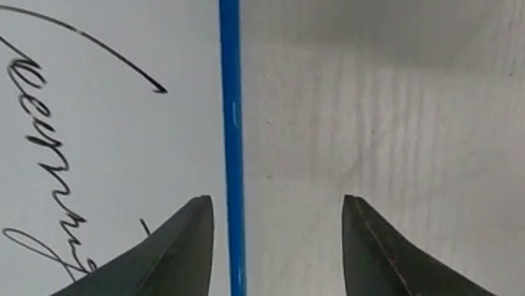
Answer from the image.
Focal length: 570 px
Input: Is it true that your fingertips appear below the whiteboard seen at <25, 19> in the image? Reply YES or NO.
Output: YES
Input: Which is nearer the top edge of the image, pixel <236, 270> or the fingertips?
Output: the fingertips
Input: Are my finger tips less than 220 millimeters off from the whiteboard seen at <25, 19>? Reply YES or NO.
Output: YES
